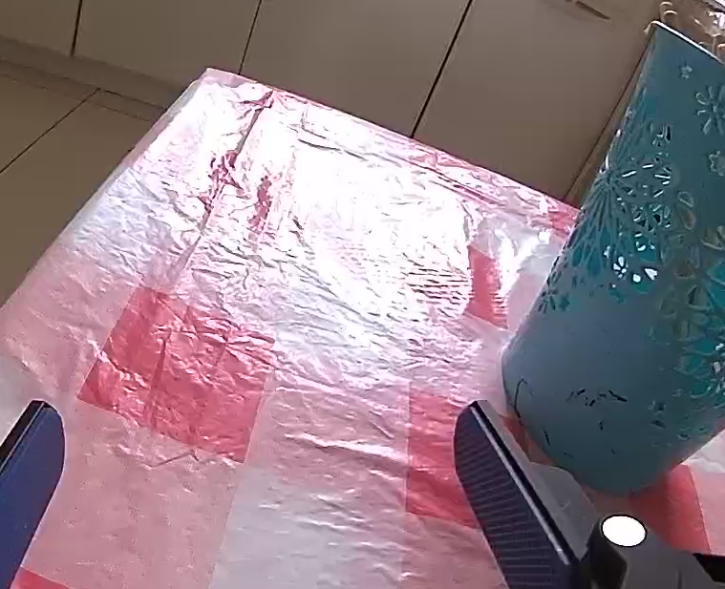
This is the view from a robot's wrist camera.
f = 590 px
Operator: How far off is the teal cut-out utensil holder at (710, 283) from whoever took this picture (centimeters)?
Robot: Its depth is about 16.7 centimeters.
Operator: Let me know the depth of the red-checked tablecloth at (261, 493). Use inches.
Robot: Looks like 6.5 inches.
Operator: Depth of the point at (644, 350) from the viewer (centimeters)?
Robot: I'd say 19.0 centimeters.
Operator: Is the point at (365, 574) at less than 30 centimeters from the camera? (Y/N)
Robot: Y
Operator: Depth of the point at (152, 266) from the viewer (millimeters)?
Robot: 211 millimeters.
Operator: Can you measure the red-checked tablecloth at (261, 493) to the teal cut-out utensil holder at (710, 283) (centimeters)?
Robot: Best guess: 15.4 centimeters.
